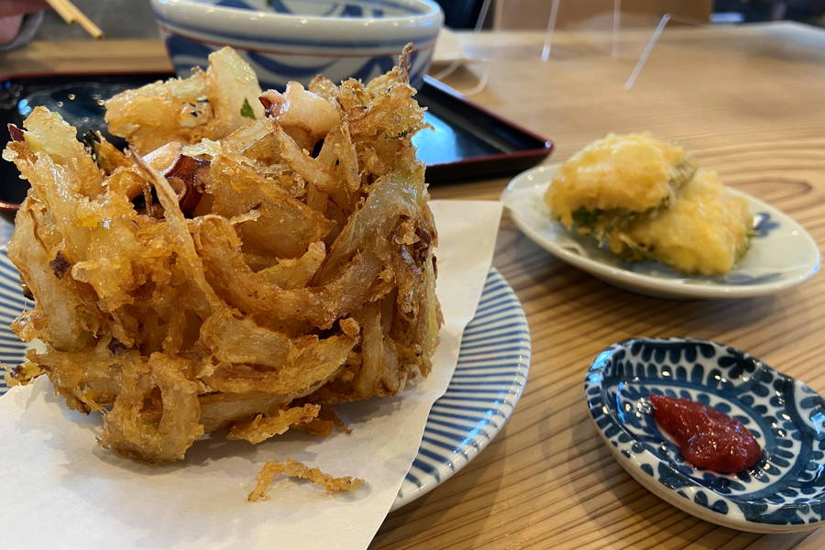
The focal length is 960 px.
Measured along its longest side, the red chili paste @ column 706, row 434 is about four centimetres.
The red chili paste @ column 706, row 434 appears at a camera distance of twenty-nine centimetres.
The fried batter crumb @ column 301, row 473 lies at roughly twenty-six centimetres from the camera.
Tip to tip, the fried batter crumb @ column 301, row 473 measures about three centimetres.
